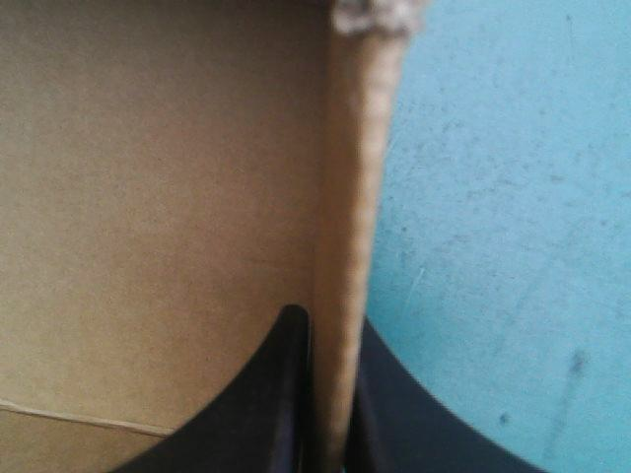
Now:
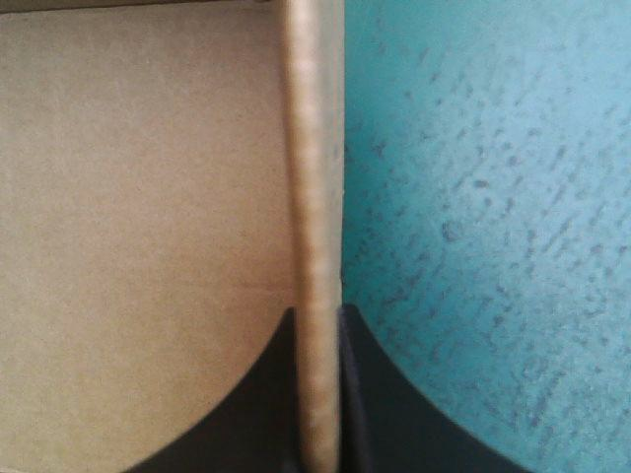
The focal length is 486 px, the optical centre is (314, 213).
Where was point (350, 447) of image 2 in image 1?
on the gripper
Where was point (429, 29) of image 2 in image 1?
out of view
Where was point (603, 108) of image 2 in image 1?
out of view
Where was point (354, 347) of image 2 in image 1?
on the gripper
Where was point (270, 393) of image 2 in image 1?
on the gripper
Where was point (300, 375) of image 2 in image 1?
on the gripper
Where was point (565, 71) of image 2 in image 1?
out of view
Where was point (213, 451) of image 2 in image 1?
on the gripper
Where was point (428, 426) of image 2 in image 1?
on the gripper
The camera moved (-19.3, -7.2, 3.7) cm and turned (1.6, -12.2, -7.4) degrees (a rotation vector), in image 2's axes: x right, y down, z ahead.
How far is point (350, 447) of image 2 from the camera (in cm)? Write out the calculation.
Match in image 1: it moves with the camera, so can't triangulate
Estimated depth: about 7.2 cm
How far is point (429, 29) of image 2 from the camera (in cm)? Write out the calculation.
Match in image 1: out of view, so can't triangulate
Estimated depth: about 21.8 cm
